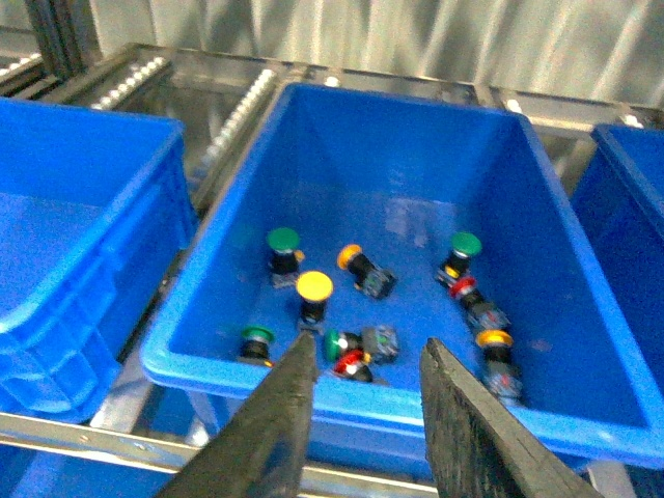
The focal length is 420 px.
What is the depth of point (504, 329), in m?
0.479
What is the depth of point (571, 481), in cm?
6.0
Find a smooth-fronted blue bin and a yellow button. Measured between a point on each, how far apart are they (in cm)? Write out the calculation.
Smooth-fronted blue bin: at (58, 337), depth ≈ 33.1 cm
Yellow button: at (314, 285), depth ≈ 46.0 cm
Offset across the image ≈ 20.4 cm
Depth offset = 46.0 − 33.1 = 12.9 cm
Total distance = √(offset across the image² + depth offset²) = √(20.4² + 12.9²) = 24.1 cm
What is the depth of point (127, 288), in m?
0.420
